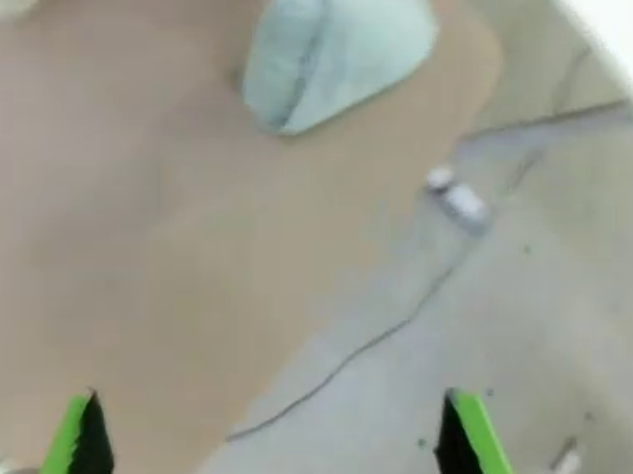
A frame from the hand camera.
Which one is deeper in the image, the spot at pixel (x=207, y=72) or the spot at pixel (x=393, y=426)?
spot at pixel (x=393, y=426)
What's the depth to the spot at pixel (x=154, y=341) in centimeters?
47.4
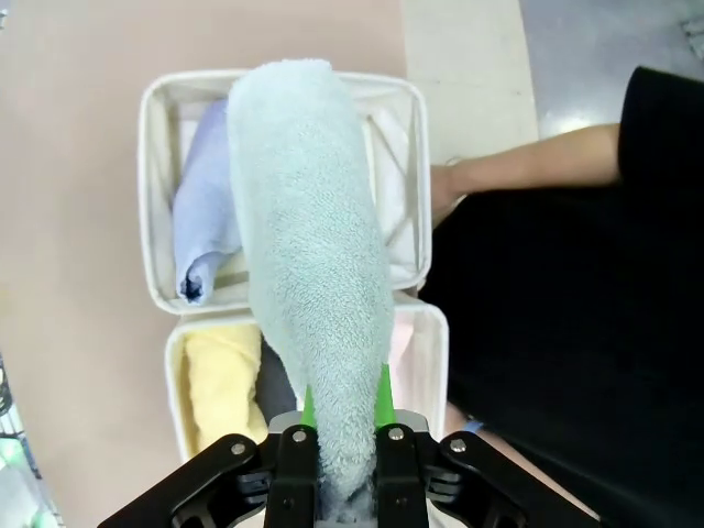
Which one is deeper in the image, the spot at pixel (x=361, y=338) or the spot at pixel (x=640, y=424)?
spot at pixel (x=640, y=424)
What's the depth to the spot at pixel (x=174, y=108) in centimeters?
39.9
